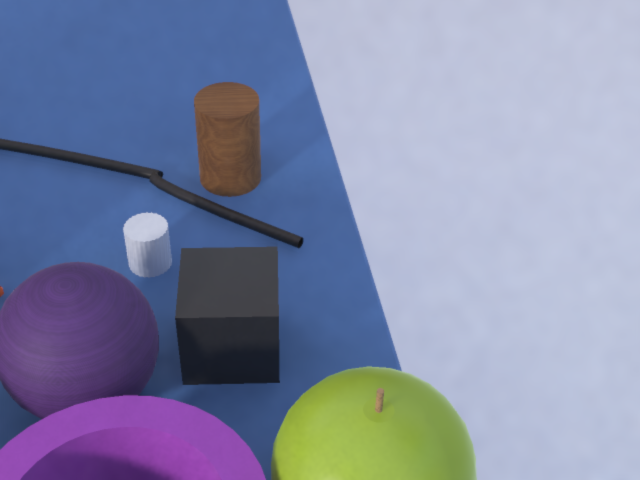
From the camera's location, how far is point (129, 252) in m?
0.476

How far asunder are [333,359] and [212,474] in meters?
0.109

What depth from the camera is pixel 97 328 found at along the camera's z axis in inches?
14.82

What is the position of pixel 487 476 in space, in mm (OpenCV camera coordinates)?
(250, 354, 1469)

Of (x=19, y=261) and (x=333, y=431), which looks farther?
(x=19, y=261)

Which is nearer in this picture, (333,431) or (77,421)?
(333,431)

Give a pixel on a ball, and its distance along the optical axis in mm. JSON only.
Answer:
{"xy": [75, 338], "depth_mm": 373}

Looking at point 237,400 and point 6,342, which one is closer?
point 6,342

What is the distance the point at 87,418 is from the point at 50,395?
2.7 centimetres

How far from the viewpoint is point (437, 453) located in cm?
33.2

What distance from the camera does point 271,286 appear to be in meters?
0.419

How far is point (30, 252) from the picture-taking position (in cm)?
49.4

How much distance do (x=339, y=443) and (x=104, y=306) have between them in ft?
0.367

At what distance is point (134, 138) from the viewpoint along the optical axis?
567 mm

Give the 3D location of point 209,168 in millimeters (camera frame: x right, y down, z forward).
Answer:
(-59, -38, 520)

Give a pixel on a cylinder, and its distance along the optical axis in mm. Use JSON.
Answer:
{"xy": [228, 138], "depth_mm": 504}

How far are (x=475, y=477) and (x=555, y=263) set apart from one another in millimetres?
1518

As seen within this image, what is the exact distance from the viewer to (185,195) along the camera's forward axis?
0.521 m

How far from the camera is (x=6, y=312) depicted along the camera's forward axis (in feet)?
1.264
